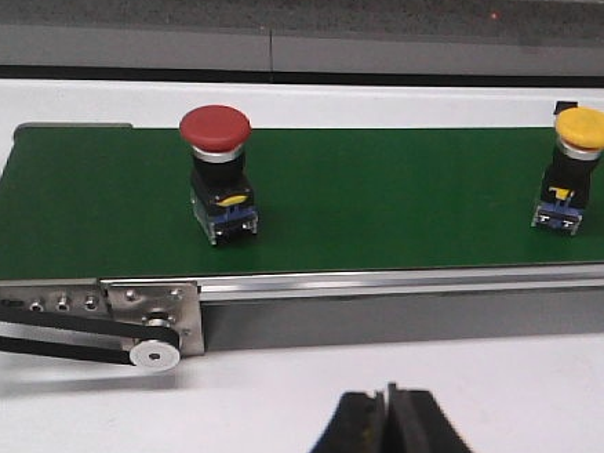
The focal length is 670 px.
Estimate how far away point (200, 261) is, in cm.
40.0
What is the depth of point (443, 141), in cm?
50.6
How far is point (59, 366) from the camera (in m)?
0.423
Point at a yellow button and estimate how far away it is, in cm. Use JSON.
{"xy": [585, 127], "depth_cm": 39.8}
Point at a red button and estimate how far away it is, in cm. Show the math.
Location: (211, 127)
Edges: (179, 128), (250, 128)
Apparent size = 250 - 179 = 71 px
True size ≈ 3.7 cm
Depth = focal length · true size / apparent size = 670 · 3.7 / 71 = 34.9 cm
